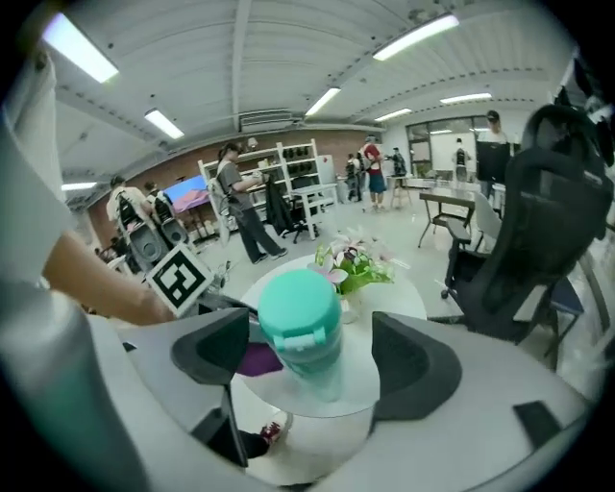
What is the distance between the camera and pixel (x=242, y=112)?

2.47 meters.

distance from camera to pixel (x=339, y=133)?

4.22 meters.

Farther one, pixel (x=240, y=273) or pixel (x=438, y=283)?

Pixel (x=240, y=273).

